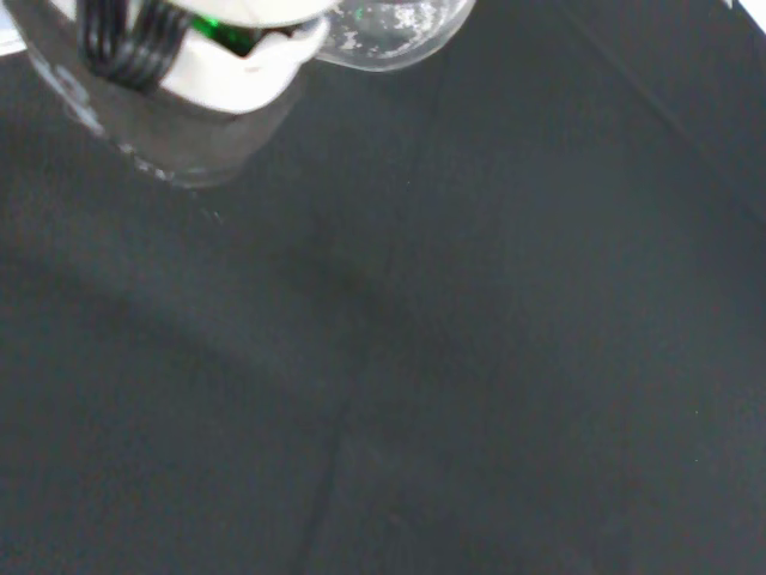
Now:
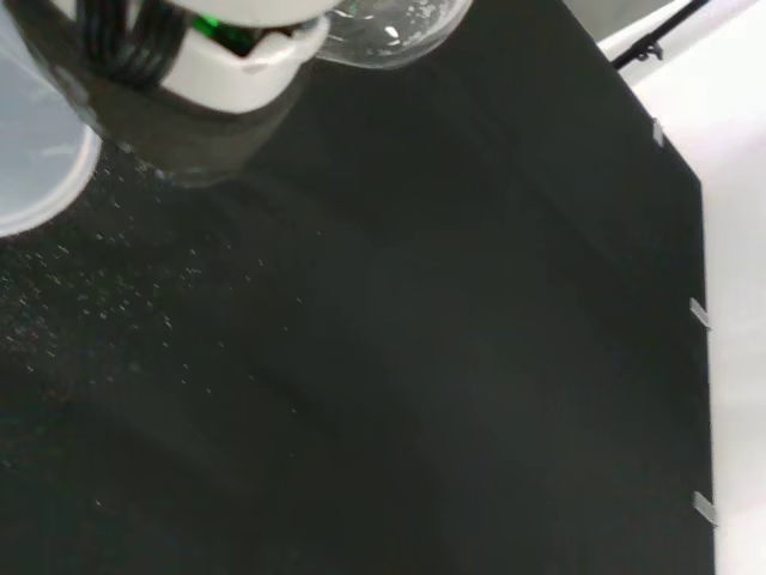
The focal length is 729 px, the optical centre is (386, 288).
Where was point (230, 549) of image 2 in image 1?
[305, 450]
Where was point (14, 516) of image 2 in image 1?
[72, 425]
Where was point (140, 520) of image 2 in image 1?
[208, 424]
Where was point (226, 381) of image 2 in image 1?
[284, 276]
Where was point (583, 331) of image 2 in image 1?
[661, 211]
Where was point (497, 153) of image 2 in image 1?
[557, 19]
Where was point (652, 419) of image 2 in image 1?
[738, 302]
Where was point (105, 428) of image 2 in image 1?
[160, 329]
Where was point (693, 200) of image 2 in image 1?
out of view
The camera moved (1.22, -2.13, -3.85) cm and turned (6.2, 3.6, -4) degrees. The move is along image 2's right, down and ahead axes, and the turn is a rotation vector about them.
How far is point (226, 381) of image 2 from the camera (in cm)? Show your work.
In image 1: (284, 276)
Lens distortion: small
Corrected for the turn = (284, 276) rotated by (-6.2, -3.6, 4) degrees = (235, 347)
Shift in y = 347 - 381 = -34 px
Pixels from centre = 347 - 288 = 59 px
Depth = (focal length * move down - pixels from centre * move ahead) / shift = (729 * (-2.13) - 59 * (-3.85)) / (-34) = (-1552.77 - (-227.15)) / (-34) = -1325.62 / (-34) = 39.0 cm
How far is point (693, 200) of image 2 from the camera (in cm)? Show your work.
In image 1: out of view, so can't triangulate
Depth: about 99.9 cm
